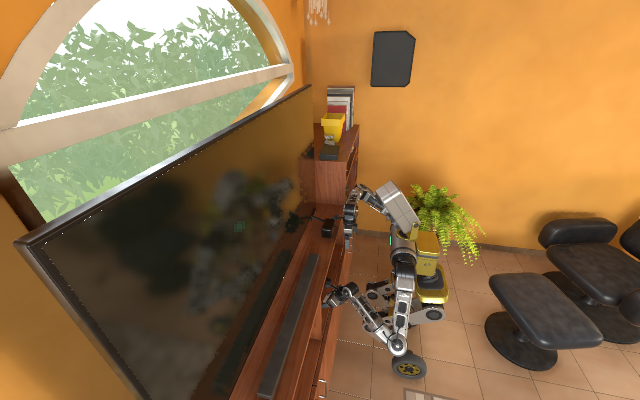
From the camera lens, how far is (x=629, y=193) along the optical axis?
2.16 metres

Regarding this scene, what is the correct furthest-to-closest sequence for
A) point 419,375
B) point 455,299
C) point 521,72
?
point 455,299 > point 521,72 > point 419,375

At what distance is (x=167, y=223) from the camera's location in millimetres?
443

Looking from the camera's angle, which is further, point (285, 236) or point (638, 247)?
point (638, 247)

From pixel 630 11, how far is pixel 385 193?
6.660ft

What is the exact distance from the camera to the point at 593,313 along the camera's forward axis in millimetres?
2013

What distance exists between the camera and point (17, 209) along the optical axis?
50.4 cm

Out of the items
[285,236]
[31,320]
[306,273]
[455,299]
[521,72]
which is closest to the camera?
[31,320]

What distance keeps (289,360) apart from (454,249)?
2.36 m

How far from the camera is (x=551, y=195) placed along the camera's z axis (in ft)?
7.55

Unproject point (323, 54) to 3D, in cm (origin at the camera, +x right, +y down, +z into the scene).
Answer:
(2.8, -117.3, 213.9)

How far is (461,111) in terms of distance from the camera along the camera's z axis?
212.7 centimetres

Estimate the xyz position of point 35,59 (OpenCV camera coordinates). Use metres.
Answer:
(-0.546, -0.270, 0.509)

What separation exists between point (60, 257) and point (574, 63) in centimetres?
274.0

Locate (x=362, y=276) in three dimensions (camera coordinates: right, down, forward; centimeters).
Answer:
(39.0, 70.2, 243.4)

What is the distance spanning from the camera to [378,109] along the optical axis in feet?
7.41

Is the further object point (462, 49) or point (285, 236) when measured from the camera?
point (462, 49)

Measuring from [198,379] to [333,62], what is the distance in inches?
87.09

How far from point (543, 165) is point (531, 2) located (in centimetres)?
120.1

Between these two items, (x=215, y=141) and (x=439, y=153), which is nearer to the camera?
(x=215, y=141)

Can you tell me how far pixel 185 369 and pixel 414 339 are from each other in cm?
180.8

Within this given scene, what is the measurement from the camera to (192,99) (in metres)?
0.93

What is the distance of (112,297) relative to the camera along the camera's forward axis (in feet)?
1.18
